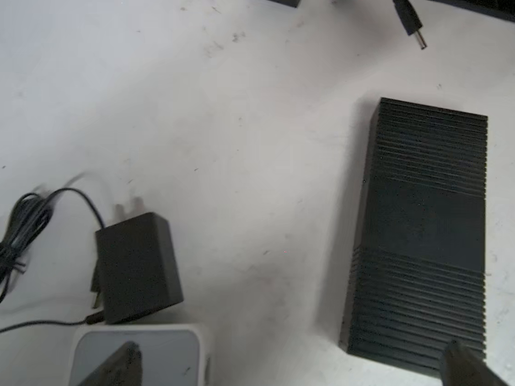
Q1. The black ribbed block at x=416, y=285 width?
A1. 6.6 cm

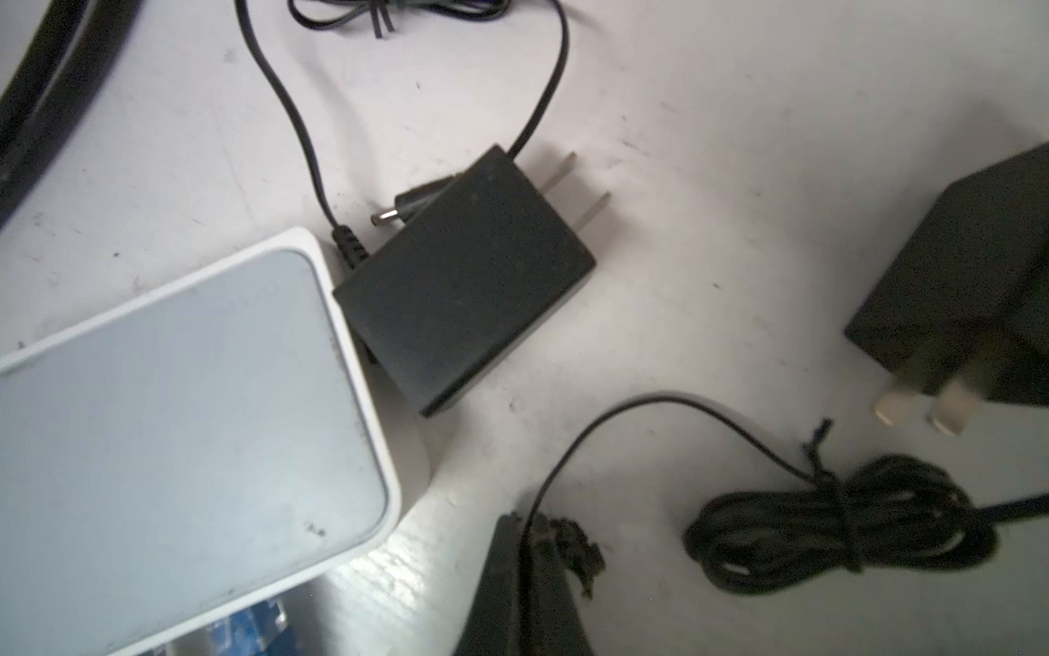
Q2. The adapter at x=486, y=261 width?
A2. 3.4 cm

